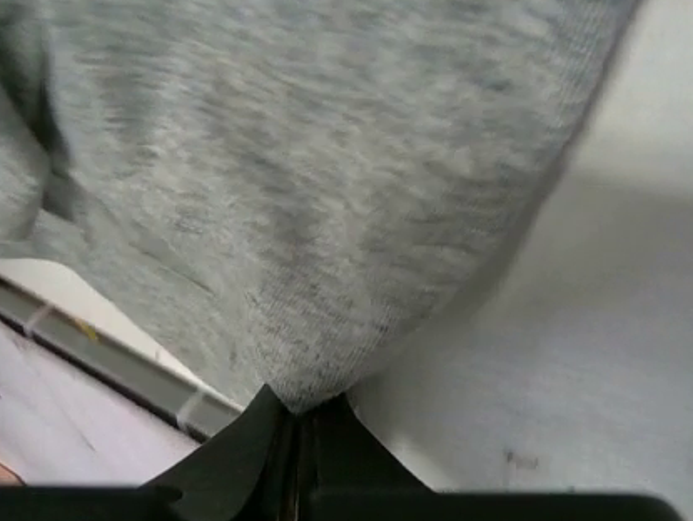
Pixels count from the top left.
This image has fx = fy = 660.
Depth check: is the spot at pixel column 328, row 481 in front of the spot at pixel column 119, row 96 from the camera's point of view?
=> yes
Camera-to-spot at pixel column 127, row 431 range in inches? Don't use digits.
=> eleven inches
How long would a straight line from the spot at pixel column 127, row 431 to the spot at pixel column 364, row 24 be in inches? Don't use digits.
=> nine inches
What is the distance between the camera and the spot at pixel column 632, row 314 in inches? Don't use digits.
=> four inches
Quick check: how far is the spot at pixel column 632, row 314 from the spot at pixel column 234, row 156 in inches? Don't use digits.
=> three inches
